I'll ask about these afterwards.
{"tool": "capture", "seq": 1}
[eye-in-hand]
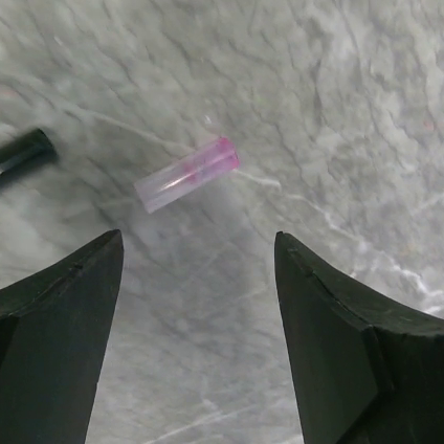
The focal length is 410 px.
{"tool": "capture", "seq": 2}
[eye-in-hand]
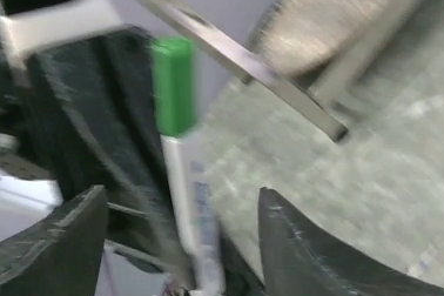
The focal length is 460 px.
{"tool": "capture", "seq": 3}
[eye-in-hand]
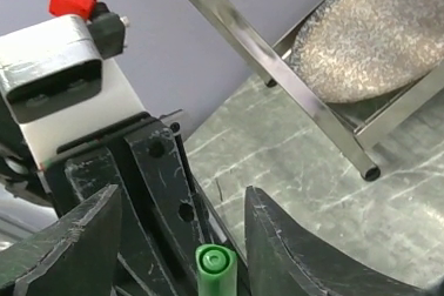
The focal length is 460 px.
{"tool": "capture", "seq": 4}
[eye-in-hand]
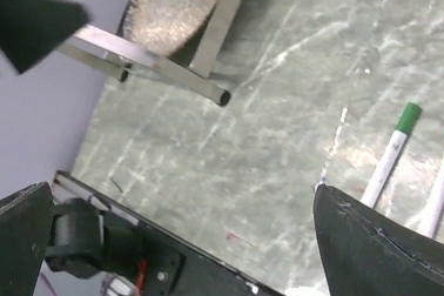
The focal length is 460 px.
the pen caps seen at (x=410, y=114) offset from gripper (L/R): right by 209 millimetres
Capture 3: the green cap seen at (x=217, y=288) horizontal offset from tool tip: right by 12 millimetres
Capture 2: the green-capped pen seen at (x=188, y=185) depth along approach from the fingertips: 11 millimetres
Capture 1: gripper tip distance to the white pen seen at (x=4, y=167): 68 millimetres
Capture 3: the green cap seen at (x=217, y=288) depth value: 138 millimetres
